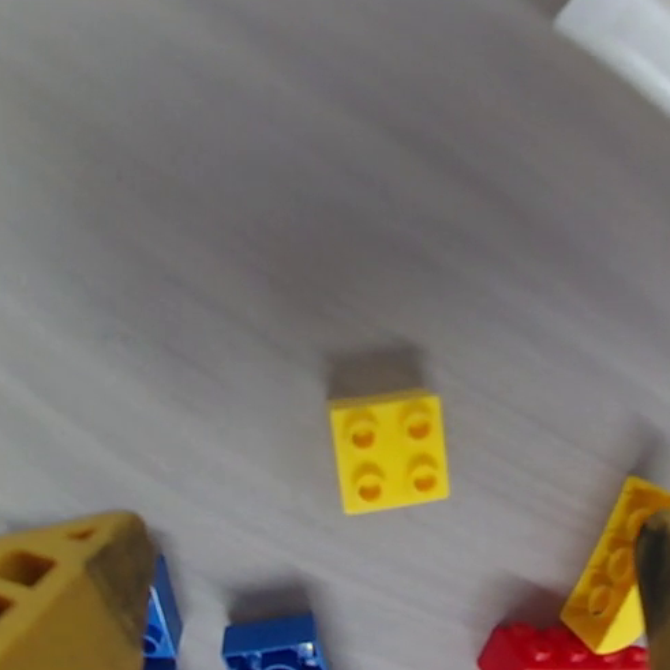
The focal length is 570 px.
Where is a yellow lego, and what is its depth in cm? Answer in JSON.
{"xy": [388, 435], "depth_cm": 15.8}
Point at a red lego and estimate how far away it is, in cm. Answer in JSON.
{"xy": [535, 669], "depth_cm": 15.1}
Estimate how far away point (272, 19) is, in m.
0.177
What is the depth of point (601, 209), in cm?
19.5
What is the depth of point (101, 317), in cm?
16.3
